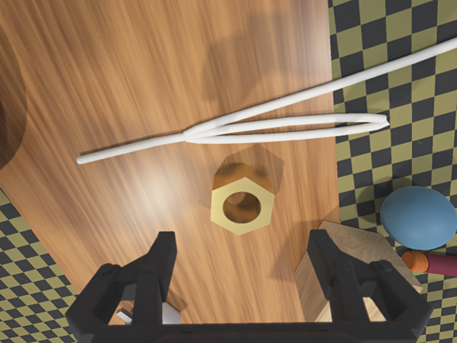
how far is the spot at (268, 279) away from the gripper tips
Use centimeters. 12.0cm
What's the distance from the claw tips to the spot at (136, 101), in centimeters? 10.2cm
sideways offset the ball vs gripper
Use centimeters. right: 10.3cm
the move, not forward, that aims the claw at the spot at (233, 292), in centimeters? left: 0.2cm, then down: 11.4cm
